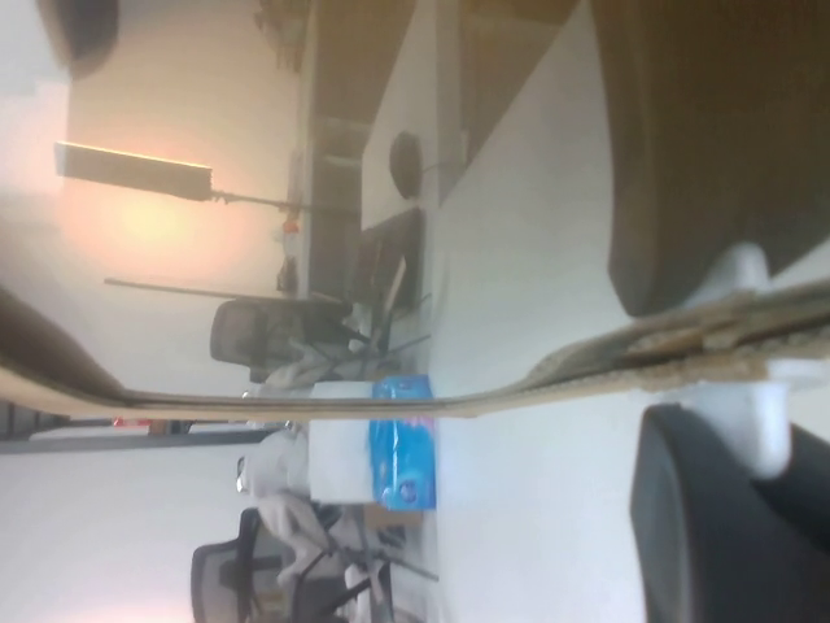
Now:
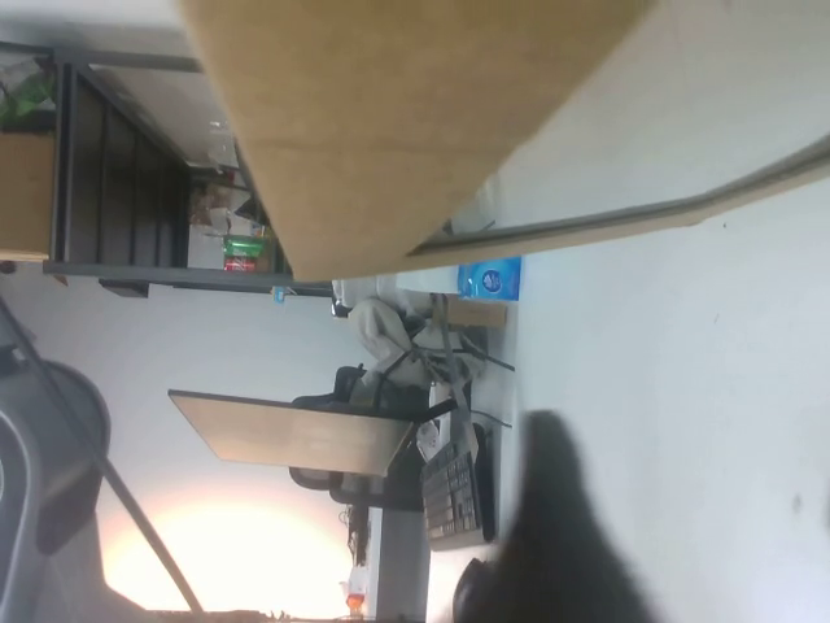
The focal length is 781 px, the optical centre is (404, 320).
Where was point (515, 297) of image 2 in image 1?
[432, 506]
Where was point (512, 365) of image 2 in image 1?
[435, 574]
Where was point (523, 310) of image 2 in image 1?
[442, 521]
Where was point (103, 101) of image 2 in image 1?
out of view
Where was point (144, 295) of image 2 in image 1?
[25, 443]
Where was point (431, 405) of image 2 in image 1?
[348, 588]
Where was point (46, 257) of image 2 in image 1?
out of view
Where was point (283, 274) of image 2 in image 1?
[181, 434]
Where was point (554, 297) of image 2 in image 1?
[475, 525]
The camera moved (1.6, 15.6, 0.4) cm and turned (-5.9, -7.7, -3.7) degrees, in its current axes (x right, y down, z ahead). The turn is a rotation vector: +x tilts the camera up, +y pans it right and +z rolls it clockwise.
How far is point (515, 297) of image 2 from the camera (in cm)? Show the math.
Match in image 1: (432, 506)
Lens distortion: small
With the camera's turn undone = (432, 506) rotated by (5.9, 7.7, 3.7) degrees = (527, 429)
Disparity in y = 429 - 297 = 132 px
Pixels from centre = 429 - 320 = 109 px
Depth = (focal length · move down - pixels from centre · move ahead) / disparity = (781 · 15.6 - 109 · 0.4) / 132 = (12183.6 - 43.6) / 132 = 12140 / 132 = 92.0 cm
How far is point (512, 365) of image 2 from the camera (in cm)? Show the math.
Match in image 1: (435, 574)
Lens distortion: small
With the camera's turn undone = (435, 574) rotated by (5.9, 7.7, 3.7) degrees = (525, 495)
Disparity in y = 495 - 365 = 130 px
Pixels from centre = 495 - 320 = 175 px
Depth = (focal length · move down - pixels from centre · move ahead) / disparity = (781 · 15.6 - 175 · 0.4) / 130 = (12183.6 - 70) / 130 = 12113.6 / 130 = 93.2 cm
